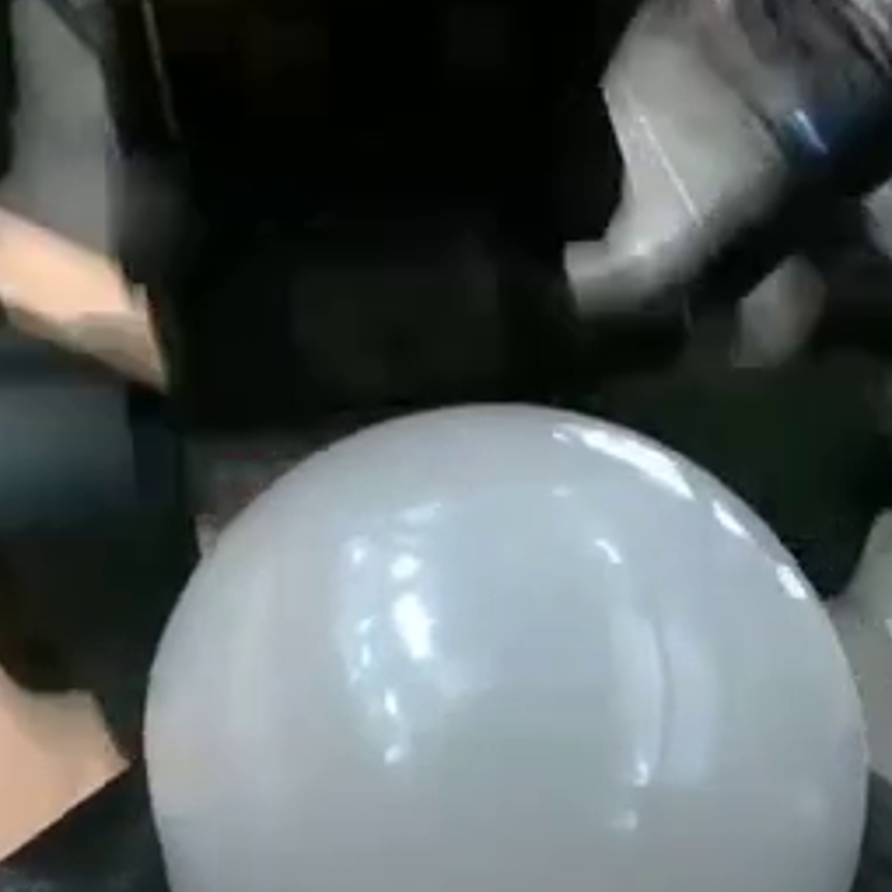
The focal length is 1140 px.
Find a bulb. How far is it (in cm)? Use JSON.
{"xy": [505, 736], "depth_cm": 7.2}
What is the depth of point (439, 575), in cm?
7.4
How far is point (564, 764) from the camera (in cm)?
7.2
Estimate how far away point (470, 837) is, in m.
0.072
